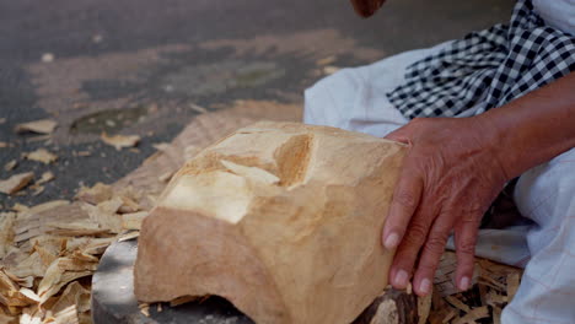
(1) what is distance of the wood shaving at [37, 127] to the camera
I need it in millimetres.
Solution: That's 1004 millimetres.
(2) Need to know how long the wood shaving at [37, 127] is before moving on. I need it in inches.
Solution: It's about 1.9 inches long.
